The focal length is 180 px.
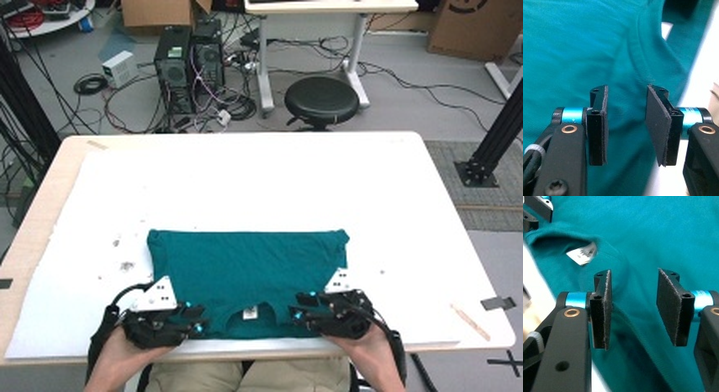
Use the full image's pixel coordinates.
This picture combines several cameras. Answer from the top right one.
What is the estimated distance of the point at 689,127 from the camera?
8.0 cm

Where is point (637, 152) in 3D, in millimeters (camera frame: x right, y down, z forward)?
(9, 30, 102)

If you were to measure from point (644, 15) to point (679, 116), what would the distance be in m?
0.126

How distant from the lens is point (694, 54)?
166 mm

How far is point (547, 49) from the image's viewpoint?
131 mm

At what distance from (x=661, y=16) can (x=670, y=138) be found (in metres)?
0.130

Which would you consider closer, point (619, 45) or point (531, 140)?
point (531, 140)

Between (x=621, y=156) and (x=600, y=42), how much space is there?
0.088 m

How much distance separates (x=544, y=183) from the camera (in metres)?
0.047

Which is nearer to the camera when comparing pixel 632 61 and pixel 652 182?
pixel 652 182

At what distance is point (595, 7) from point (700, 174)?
15.5 cm

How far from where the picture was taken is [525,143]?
9.9 cm

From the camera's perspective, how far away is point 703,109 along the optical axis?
0.085 m

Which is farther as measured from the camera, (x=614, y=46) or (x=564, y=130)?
(x=614, y=46)

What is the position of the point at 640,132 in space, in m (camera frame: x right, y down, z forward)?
(0.010, 0.019, 0.100)

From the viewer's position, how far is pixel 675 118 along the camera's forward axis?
7.4 centimetres

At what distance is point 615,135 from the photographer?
0.100 meters

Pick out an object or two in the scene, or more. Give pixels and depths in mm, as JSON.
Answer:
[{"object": "collar", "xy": [643, 44], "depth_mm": 146}]
